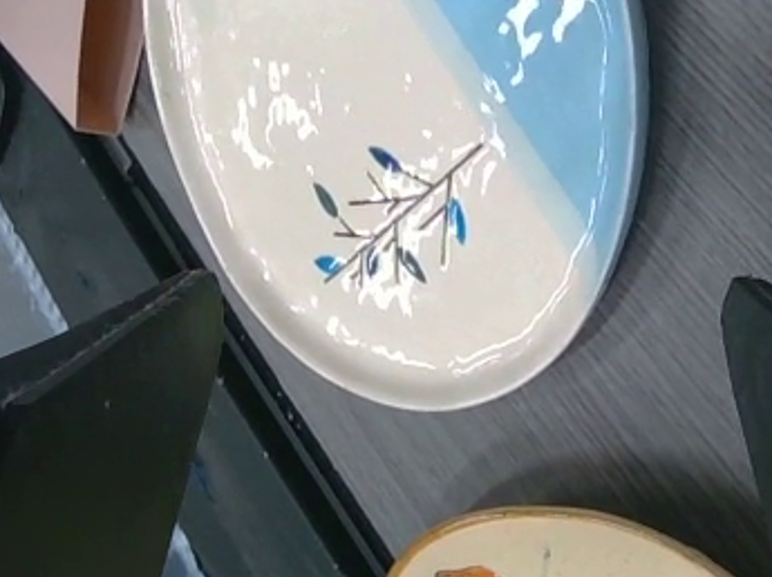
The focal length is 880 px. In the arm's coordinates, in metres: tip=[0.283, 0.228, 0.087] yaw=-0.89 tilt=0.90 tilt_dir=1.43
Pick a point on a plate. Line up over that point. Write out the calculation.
Plate: at (394, 10)
Going straight down, the gripper lands at: (679, 203)
Error right in the picture ≈ -0.085 m
Error up in the picture ≈ 0.040 m
Picture right, in the arm's axes = (cos(yaw), sin(yaw)) = (cos(-0.89), sin(-0.89)) = (0.629, -0.777)
Picture up, in the arm's axes = (-sin(yaw), cos(yaw)) = (0.777, 0.629)
Move = error right × picture right + error up × picture up = -0.085 × (0.629, -0.777) + 0.040 × (0.777, 0.629) = (-0.022, 0.091) m
Target = tip + move = (0.283, 0.228) + (-0.022, 0.091) = (0.261, 0.319) m
Distance to move = √((-0.022)² + 0.091²) = 0.094 m
Lined up before moving (within 0.02 m)? 0.094 ≥ 0.02, so no
